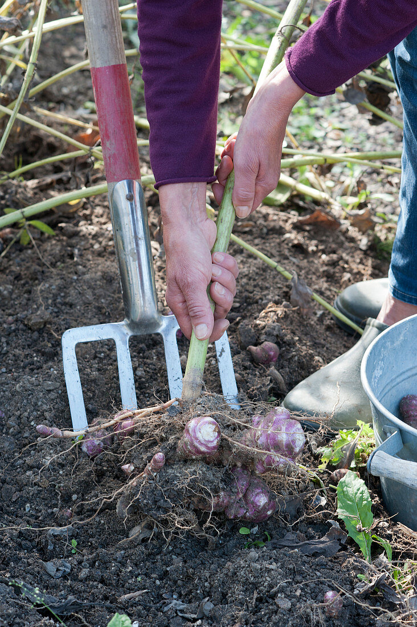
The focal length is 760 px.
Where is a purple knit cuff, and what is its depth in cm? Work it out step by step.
Position in the image: (186, 180)
Opposite edges: (155, 183), (216, 178)
Size in pixels = sqrt((216 - 155)**2 + (183 - 178)**2) = 61 px
Physical size ~ 7.1 cm
Depth = focal length * physical size / size in pixels = 760 * 7.1 / 61 = 88.5 cm
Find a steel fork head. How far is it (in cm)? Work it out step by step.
Position in the image: (135, 312)
Opposite edges: (128, 180), (135, 408)
Size in pixels = sqrt((135 - 128)**2 + (408 - 180)**2) = 228 px
Physical size ~ 30.2 cm
Depth = focal length * physical size / size in pixels = 760 * 30.2 / 228 = 100.7 cm
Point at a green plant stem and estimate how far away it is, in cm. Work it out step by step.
Position in the image: (201, 344)
Opposite edges: (188, 400), (232, 171)
Size in pixels = sqrt((232 - 188)**2 + (400 - 171)**2) = 233 px
Physical size ~ 27.6 cm
Depth = focal length * physical size / size in pixels = 760 * 27.6 / 233 = 90.0 cm
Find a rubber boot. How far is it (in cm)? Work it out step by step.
Position in the image: (337, 387)
Opposite edges: (309, 426), (385, 324)
Size in pixels = sqrt((385 - 309)**2 + (426 - 324)**2) = 127 px
Physical size ~ 16.9 cm
Depth = focal length * physical size / size in pixels = 760 * 16.9 / 127 = 101.1 cm
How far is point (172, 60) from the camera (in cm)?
84.9
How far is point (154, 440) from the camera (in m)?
0.879
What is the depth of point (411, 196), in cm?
100.5
